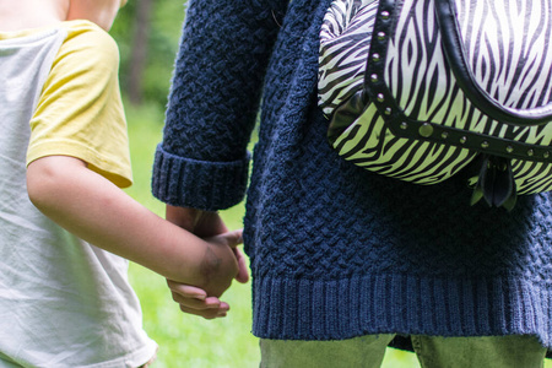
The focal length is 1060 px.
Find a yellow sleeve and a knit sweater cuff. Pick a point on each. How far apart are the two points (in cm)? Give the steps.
Yellow sleeve: at (84, 106), depth ≈ 124.5 cm
Knit sweater cuff: at (199, 182), depth ≈ 125.4 cm
Difference in the image plane ≈ 16.2 cm
Depth difference = 125.4 - 124.5 = 0.9 cm
Straight-line distance = √(difference in the image plane² + depth difference²) = √(16.2² + 0.9²) = 16.2 cm
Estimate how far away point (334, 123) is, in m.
1.08
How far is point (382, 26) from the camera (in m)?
1.02
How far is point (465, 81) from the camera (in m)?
1.01
